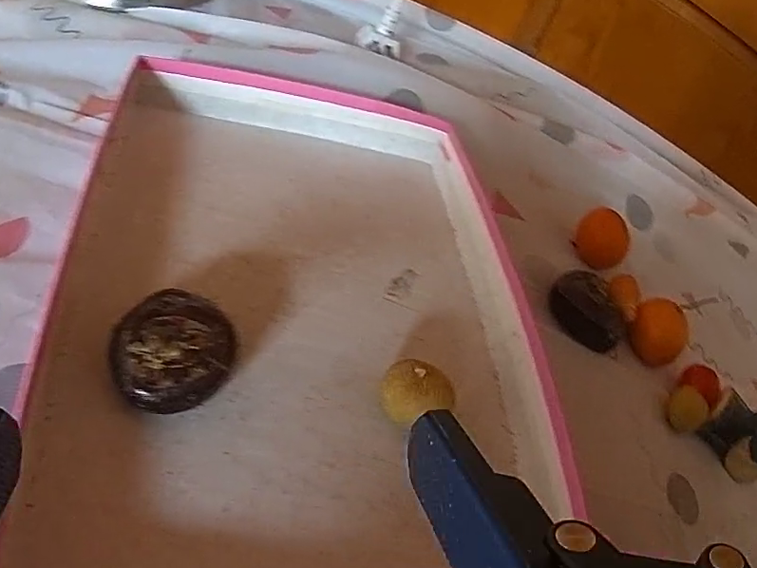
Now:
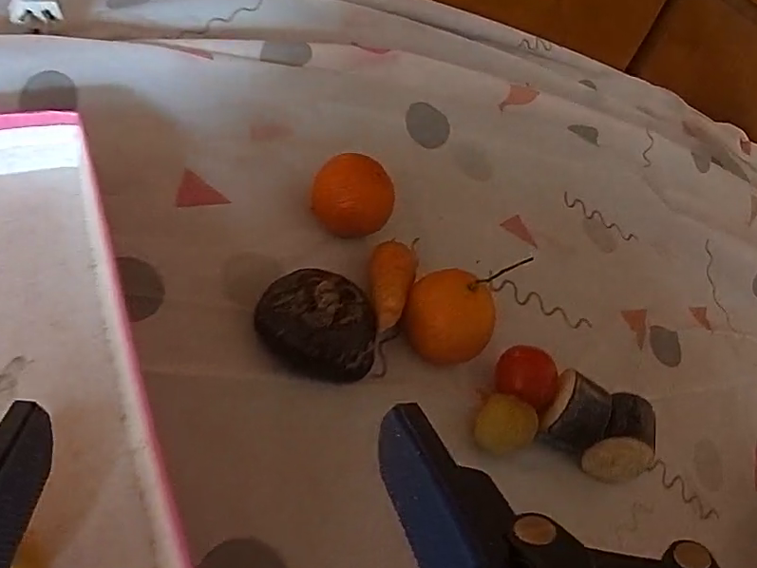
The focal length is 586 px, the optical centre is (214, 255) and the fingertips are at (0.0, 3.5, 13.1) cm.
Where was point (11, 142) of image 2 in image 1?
[396, 129]
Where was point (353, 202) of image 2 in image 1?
[606, 240]
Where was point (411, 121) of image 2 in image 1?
[629, 206]
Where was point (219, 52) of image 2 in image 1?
[515, 116]
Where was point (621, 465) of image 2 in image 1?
[744, 472]
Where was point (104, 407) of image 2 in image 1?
[470, 317]
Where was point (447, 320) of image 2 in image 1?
[660, 332]
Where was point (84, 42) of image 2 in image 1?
[428, 77]
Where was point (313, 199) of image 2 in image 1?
[577, 234]
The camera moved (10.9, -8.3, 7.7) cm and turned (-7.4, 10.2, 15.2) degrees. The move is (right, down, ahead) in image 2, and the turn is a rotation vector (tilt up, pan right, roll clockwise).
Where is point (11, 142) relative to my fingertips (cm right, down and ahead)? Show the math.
In image 1: (396, 129)
Lens distortion: too large to triangulate
Depth by eye: about 24.4 cm
Right of the camera: about -8.9 cm
Down from the camera: about -5.0 cm
Offset = (right, down, depth) - fingertips = (-8.9, -5.0, 24.4) - (0.0, 3.5, 13.1) = (-8.9, -8.5, 11.3) cm
Between the fingers? no
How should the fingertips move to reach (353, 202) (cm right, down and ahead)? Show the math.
In image 1: (606, 240)
Lens distortion: too large to triangulate
Depth by eye: about 25.6 cm
Right of the camera: about 6.2 cm
Down from the camera: about -2.4 cm
Offset = (right, down, depth) - fingertips = (6.2, -2.4, 25.6) - (0.0, 3.5, 13.1) = (6.2, -5.9, 12.5) cm
Between the fingers? no
